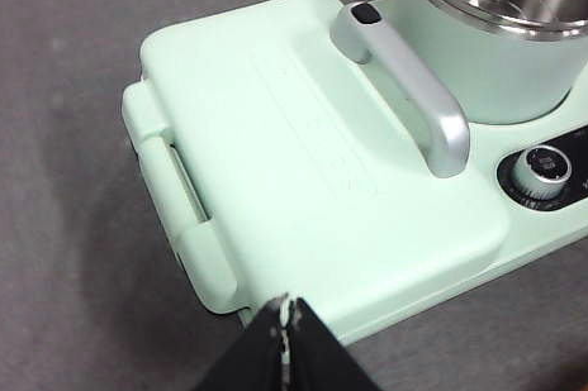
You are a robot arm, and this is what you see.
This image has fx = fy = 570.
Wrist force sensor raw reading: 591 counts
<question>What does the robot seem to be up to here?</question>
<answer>Possibly operating a kitchen appliance</answer>
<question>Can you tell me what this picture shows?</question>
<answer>A dark gripper points toward a pale mint-green cooking appliance with a closed, handled lid, a round metal-rimmed pot and a control knob, all on a dark grey surface.</answer>
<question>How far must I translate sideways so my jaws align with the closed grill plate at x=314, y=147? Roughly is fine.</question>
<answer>right 2 cm</answer>
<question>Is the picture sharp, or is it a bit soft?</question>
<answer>It is a bit soft and grainy, though the main shapes are easy to make out.</answer>
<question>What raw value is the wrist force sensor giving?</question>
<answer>591 counts</answer>
